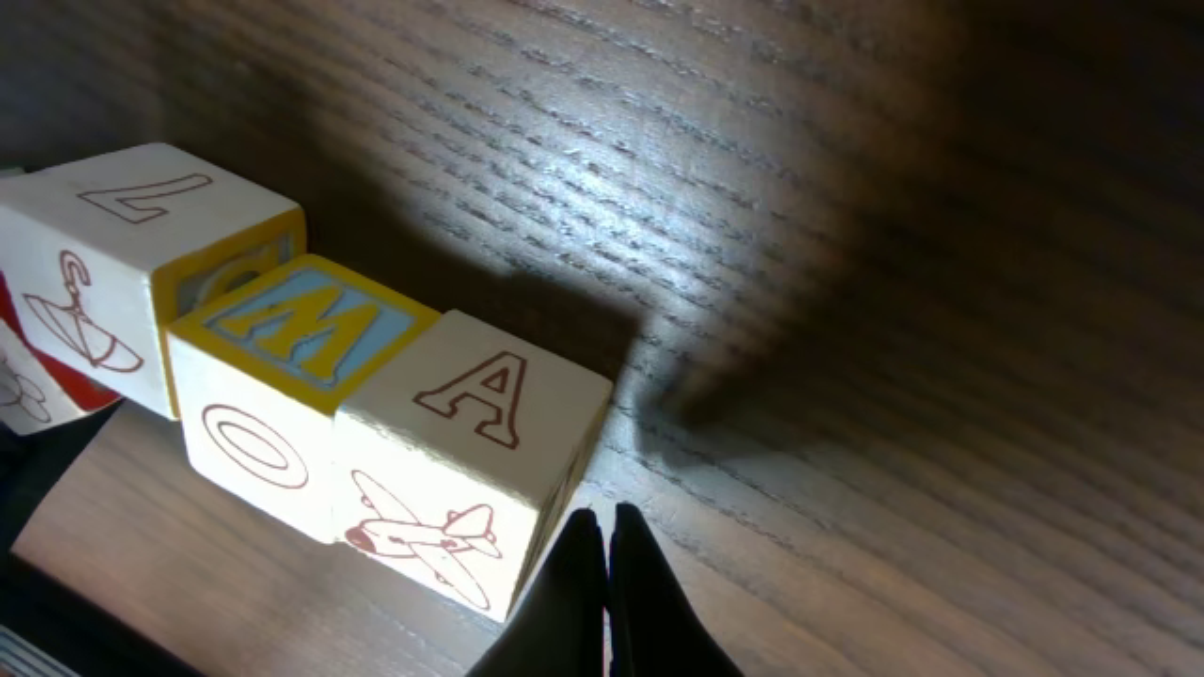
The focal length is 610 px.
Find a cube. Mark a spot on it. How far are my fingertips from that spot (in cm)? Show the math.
Where the fingertips would meet: at (594, 560), depth ≈ 9.5 cm
Cube: at (283, 346), depth ≈ 8.7 cm
Forward = object depth - fingertip depth = 8.7 - 9.5 = -0.8 cm
Right of the fingertips ≈ -4.5 cm
Down from the fingertips ≈ -3.3 cm
Straight-line distance = √(forward² + right² + down²) = √((-0.8)² + (-4.5)² + (-3.3)²) = 5.6 cm
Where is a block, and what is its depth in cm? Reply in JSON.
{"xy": [140, 232], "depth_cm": 8.6}
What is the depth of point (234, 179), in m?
0.103
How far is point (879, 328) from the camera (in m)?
0.079
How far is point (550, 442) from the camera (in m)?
0.083
